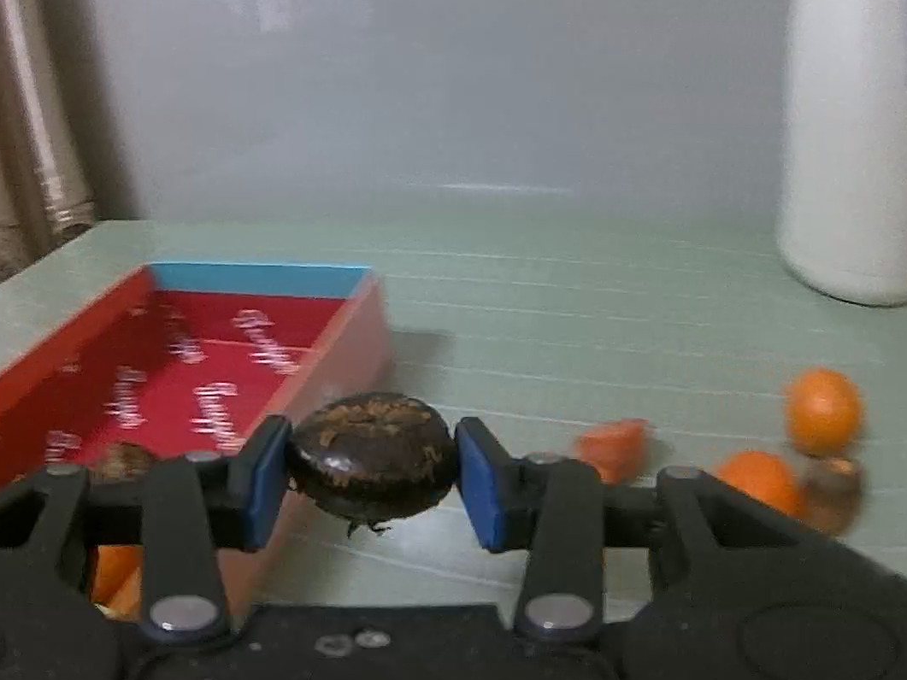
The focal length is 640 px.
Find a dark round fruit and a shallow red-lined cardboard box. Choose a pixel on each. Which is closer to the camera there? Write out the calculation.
Dark round fruit: pixel (372, 456), depth ≈ 11.8 cm
Shallow red-lined cardboard box: pixel (177, 360), depth ≈ 39.0 cm
Depths: 11.8 < 39.0
Answer: dark round fruit
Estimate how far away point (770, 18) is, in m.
0.37
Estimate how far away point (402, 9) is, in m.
0.50
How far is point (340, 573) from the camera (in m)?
0.23
